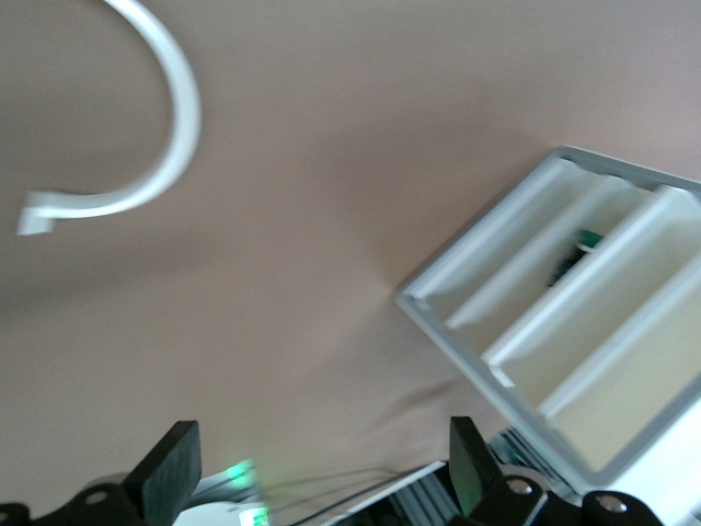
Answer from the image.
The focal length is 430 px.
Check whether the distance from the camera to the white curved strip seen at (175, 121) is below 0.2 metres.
No
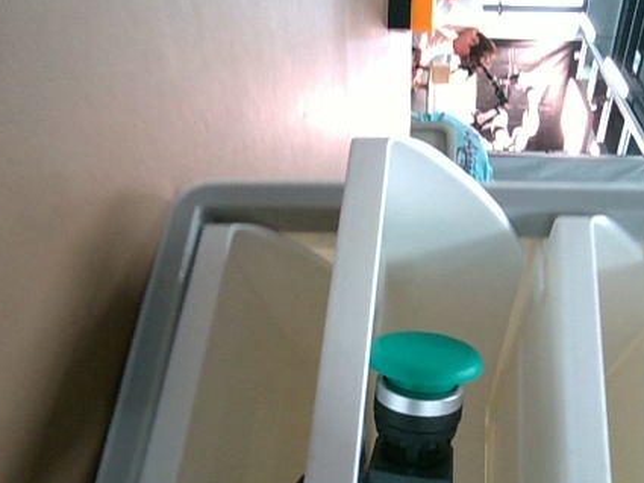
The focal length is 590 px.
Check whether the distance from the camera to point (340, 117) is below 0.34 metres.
No
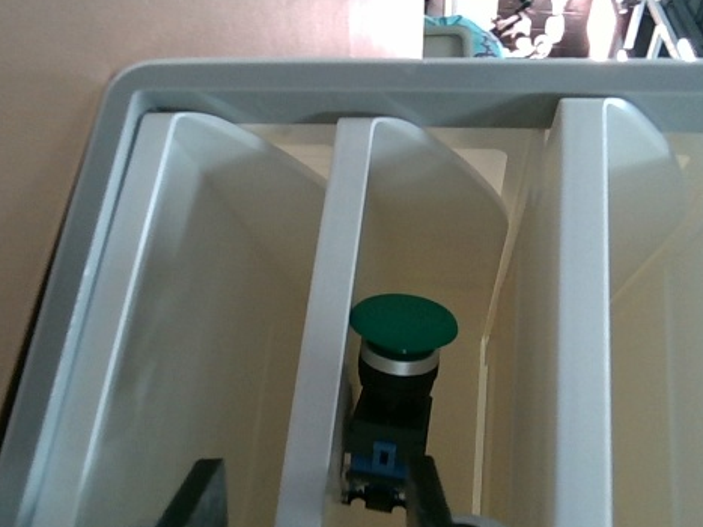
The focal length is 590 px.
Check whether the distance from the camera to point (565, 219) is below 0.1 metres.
No
